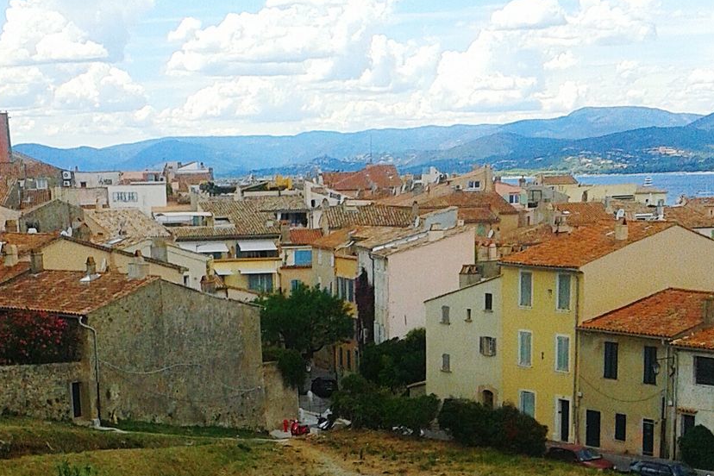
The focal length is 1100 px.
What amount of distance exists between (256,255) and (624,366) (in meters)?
37.2

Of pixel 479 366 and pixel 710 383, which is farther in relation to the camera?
pixel 479 366

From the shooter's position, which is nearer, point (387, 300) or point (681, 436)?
point (681, 436)

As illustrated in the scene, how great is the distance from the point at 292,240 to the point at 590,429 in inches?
1408

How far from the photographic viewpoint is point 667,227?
157 feet

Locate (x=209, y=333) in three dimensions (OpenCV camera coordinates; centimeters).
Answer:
(-570, 370, 4249)

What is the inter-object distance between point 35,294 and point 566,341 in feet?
69.2

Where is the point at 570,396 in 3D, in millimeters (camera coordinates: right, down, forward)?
(8611, 6403, 44966)

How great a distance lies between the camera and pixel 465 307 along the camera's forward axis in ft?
161

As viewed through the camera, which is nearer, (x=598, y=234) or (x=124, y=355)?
(x=124, y=355)

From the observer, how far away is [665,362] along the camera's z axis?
4134cm

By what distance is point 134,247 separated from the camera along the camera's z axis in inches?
2378

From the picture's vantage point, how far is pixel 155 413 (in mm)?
40357

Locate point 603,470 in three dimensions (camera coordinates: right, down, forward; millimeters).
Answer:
(8639, 8174, 39104)

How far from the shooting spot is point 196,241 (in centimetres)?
7521

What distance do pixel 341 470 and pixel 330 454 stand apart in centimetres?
258

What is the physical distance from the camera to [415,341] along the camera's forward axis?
179 ft

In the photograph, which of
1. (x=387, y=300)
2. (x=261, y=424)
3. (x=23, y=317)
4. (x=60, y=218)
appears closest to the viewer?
(x=23, y=317)

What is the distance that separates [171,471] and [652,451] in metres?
19.2

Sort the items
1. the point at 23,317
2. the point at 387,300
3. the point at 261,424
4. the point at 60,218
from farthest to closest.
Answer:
the point at 60,218 → the point at 387,300 → the point at 261,424 → the point at 23,317

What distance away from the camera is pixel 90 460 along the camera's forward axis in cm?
3044

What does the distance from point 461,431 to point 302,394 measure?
17.7 m

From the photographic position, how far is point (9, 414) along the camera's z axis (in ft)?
115
